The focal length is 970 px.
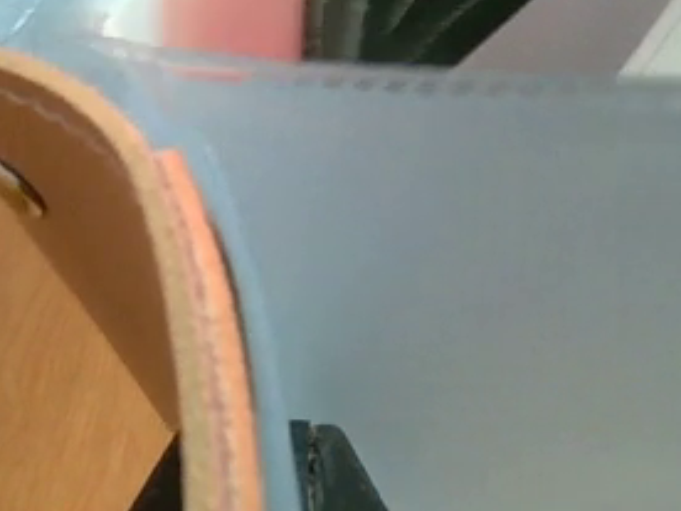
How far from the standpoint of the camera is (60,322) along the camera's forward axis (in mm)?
569

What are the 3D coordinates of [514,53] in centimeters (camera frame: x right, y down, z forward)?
(12.6, -14.8, 70.4)

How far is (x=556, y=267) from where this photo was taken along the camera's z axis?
92 millimetres

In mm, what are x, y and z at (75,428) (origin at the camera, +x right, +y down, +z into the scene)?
(-136, 88, 498)

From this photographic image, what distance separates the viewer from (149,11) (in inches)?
3.64

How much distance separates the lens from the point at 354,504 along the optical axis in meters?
0.080

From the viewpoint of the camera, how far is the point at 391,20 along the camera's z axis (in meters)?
0.125

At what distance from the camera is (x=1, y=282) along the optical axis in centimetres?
59.0

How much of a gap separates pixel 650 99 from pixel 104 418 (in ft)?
1.512

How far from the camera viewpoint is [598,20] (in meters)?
0.691

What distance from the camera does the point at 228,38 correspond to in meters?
0.106

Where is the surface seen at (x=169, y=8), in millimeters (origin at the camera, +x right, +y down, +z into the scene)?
(-17, -25, 95)

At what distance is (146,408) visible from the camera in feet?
1.700
